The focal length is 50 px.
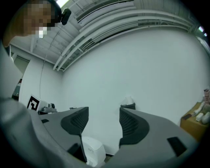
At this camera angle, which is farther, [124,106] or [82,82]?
[82,82]

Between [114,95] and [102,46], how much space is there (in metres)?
1.279

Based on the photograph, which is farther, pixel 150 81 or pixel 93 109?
pixel 93 109

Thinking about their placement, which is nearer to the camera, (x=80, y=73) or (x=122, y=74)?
(x=122, y=74)

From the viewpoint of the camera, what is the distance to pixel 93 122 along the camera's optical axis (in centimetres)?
74.1

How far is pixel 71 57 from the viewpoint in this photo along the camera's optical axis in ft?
5.946

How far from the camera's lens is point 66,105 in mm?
1248

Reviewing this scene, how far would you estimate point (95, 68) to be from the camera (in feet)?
3.388

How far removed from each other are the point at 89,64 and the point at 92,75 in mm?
364

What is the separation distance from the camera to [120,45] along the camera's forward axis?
3.016 feet

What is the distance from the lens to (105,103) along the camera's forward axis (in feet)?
2.441

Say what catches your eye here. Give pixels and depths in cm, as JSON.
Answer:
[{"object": "holder", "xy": [127, 106], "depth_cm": 51.4}]

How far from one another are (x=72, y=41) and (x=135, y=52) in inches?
59.29

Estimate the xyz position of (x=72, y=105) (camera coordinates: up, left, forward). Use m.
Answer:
(-0.580, 0.848, 1.092)

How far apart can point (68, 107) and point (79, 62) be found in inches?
56.80

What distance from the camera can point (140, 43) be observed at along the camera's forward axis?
28.33 inches

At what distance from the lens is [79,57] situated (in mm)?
1408

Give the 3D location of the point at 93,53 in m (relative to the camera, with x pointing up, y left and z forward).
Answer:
(0.831, 0.343, 1.249)
